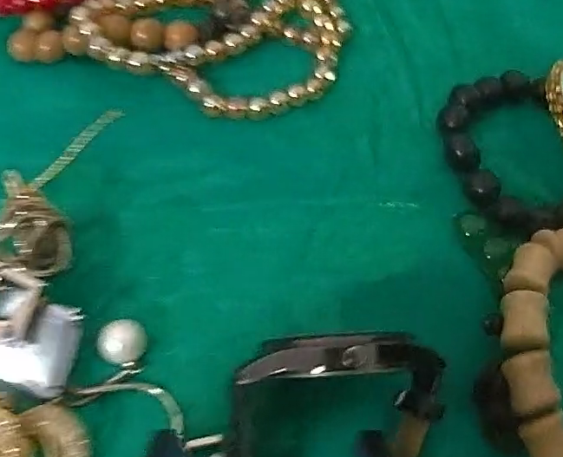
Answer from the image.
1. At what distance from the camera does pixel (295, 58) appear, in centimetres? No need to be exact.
Approximately 18 cm
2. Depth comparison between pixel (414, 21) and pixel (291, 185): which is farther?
Pixel (414, 21)
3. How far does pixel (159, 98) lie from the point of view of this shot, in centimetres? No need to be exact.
Approximately 17 cm
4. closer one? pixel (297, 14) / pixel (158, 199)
Pixel (158, 199)
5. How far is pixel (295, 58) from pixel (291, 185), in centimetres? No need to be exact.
Approximately 5 cm
